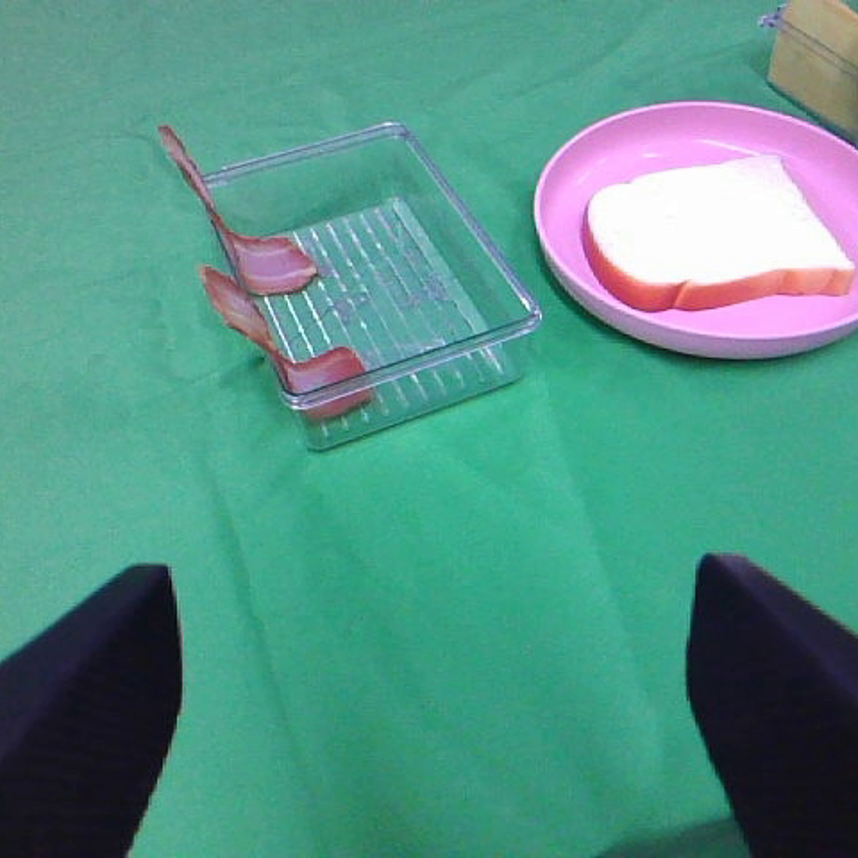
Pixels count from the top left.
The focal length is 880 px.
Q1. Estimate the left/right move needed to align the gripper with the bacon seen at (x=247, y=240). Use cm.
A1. 10.6 centimeters to the left.

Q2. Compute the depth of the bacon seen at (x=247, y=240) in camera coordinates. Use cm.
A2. ~53.8 centimeters.

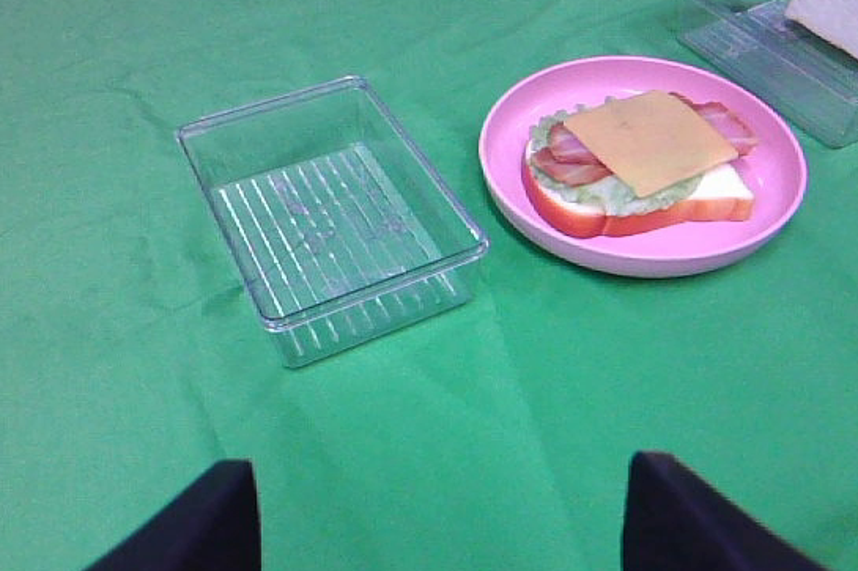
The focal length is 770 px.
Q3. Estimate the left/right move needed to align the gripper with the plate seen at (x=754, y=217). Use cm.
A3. 20.9 centimeters to the right.

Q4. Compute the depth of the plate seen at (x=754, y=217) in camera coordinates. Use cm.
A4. ~50.1 centimeters.

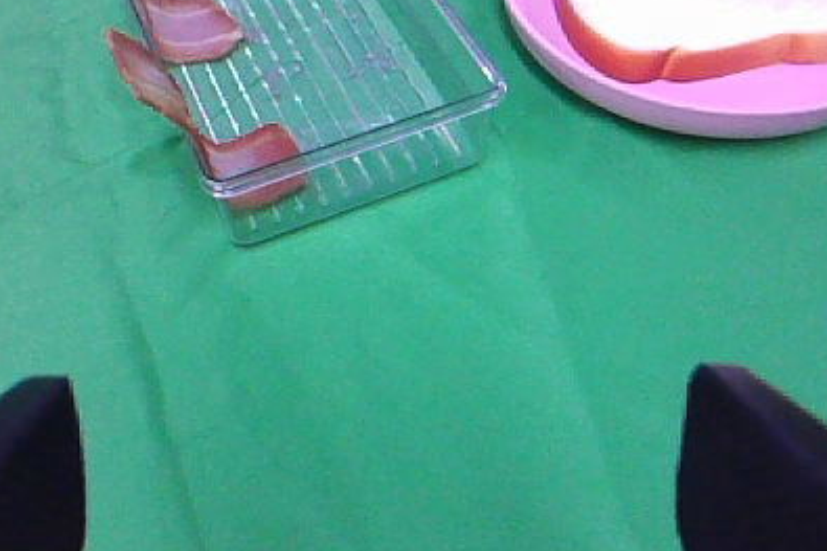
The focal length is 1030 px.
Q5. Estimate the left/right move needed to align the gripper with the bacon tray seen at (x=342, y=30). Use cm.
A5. 1.2 centimeters to the left.

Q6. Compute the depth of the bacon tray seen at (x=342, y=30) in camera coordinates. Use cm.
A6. ~53.0 centimeters.

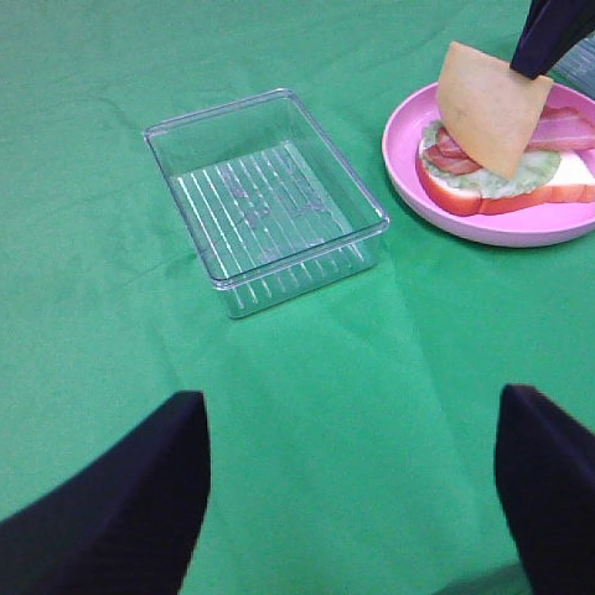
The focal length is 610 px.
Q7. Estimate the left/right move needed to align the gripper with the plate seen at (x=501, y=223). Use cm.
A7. 12.7 centimeters to the right.

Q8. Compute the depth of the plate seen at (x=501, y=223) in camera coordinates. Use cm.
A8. ~49.2 centimeters.

